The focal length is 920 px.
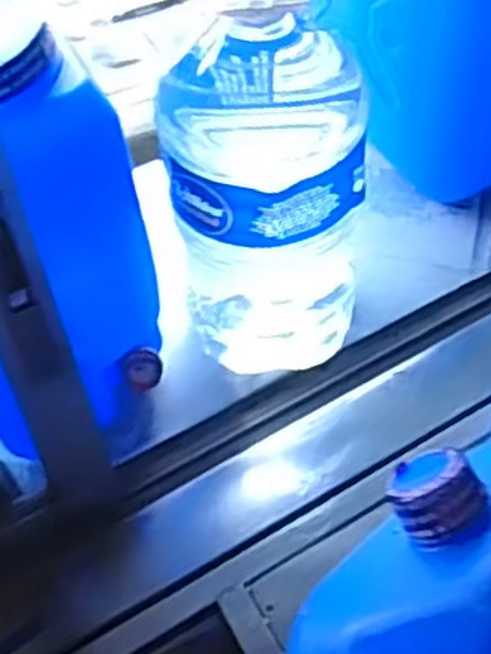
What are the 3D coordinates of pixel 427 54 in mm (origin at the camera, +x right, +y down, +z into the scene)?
(194, -291, 944)

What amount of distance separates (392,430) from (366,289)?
177mm

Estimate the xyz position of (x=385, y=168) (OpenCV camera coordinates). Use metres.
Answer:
(0.174, -0.198, 1.119)

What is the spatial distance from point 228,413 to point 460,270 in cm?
31.0

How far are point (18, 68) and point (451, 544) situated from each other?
39.9 centimetres

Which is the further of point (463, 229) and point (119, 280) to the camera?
point (463, 229)

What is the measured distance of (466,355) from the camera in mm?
925

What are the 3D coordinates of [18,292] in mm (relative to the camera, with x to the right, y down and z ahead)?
(-145, -23, 605)

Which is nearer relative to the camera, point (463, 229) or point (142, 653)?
point (142, 653)

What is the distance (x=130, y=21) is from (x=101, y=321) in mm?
1583

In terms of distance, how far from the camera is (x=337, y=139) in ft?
2.29

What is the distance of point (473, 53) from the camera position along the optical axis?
0.92m

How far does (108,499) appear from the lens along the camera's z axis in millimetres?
818

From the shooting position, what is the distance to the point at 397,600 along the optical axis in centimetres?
37.2

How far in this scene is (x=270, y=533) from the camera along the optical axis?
82.3 centimetres

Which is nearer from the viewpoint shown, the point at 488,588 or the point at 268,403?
the point at 488,588

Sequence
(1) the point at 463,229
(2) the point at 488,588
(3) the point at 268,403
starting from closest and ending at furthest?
(2) the point at 488,588, (3) the point at 268,403, (1) the point at 463,229

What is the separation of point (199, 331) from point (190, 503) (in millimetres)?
175

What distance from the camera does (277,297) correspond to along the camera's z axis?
0.91 m

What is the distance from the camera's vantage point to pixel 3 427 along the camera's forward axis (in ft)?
2.90

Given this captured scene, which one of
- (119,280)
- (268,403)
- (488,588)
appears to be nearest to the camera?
(488,588)

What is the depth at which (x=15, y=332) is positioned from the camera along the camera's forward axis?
2.049ft

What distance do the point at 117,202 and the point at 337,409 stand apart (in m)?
0.33
